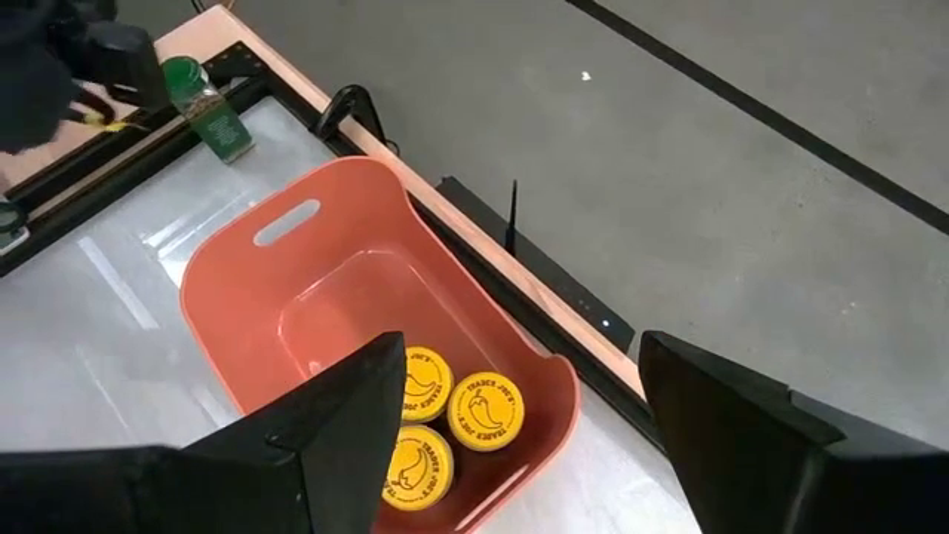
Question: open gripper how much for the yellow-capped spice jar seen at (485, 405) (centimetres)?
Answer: Around 5.2 cm.

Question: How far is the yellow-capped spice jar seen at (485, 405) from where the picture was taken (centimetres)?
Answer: Around 32.9 cm.

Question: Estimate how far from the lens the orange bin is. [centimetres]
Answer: Around 46.9 cm.

